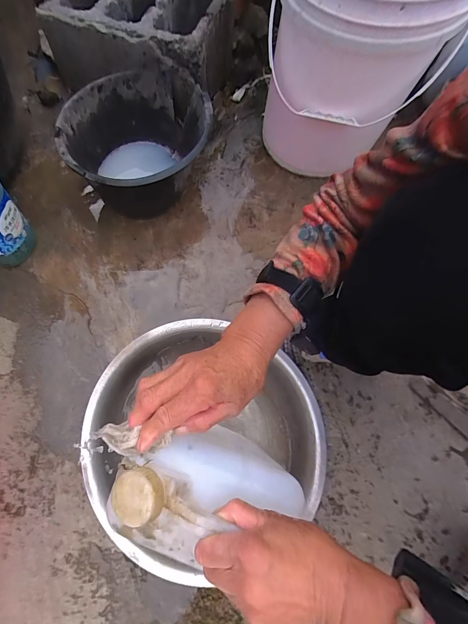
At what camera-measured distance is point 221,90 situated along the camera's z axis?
797mm

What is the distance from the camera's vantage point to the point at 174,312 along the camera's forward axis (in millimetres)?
665

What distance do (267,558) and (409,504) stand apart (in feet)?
1.375

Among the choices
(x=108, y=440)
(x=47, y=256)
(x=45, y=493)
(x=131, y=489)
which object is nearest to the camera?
(x=131, y=489)

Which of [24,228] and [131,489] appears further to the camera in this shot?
[24,228]

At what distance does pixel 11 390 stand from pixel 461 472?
782 mm

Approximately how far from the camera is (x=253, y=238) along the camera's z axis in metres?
0.734

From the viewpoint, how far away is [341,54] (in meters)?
0.530

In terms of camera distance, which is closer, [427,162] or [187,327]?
[427,162]

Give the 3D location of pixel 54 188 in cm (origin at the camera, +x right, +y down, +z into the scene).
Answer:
(-44.5, -30.2, 72.5)

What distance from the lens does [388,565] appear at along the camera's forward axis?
21.51 inches

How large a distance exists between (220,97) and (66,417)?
810 millimetres

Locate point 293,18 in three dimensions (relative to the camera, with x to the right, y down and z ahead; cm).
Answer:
(8.5, -46.2, 52.2)

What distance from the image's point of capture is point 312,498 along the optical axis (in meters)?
0.484

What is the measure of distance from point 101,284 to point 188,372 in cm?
44.0

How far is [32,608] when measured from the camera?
0.447 metres

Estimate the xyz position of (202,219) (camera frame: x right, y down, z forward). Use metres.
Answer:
(-0.081, -0.211, 0.733)

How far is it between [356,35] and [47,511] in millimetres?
873

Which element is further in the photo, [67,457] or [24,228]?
[24,228]

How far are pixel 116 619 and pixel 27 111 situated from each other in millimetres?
1123

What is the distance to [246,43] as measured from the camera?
31.17 inches

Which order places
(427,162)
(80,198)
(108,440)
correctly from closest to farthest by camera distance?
1. (427,162)
2. (108,440)
3. (80,198)

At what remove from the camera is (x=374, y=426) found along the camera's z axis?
60.8 centimetres
